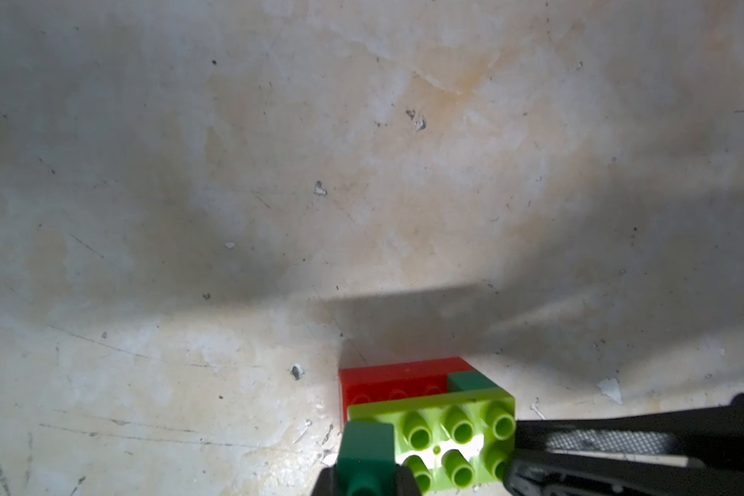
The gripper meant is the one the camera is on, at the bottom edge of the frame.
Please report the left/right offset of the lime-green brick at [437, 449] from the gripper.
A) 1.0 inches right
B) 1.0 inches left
A) 1.0 inches right

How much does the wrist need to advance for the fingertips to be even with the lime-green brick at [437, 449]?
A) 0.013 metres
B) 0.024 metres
B) 0.024 metres

